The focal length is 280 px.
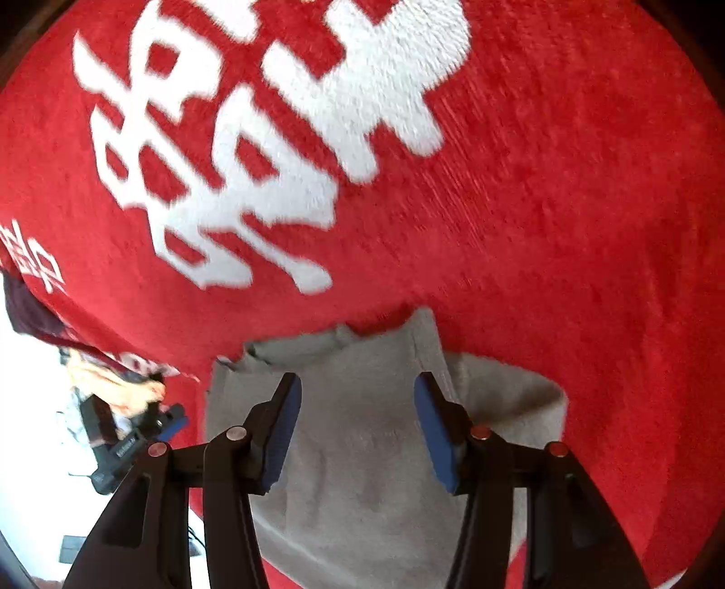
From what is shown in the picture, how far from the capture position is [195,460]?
67 mm

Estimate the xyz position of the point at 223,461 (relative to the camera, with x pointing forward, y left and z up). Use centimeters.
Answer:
(6.4, 3.7, -4.3)

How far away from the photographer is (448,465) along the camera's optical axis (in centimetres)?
6.8

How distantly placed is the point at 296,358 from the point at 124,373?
0.860 meters

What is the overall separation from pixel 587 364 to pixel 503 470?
0.444 ft

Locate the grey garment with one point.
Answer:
[362, 453]

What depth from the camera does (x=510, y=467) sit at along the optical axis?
56mm

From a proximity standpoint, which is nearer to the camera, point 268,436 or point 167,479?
point 167,479

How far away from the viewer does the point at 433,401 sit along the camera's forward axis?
3.68 inches

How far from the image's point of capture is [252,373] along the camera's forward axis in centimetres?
32.5

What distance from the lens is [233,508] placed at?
4.9cm

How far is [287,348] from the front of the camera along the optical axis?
11.59 inches

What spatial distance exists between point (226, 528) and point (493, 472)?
66 millimetres

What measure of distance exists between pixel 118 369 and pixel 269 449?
3.181 feet

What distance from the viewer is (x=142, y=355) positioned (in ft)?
1.930

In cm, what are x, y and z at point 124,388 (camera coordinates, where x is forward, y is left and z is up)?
(71.9, 82.5, -28.7)
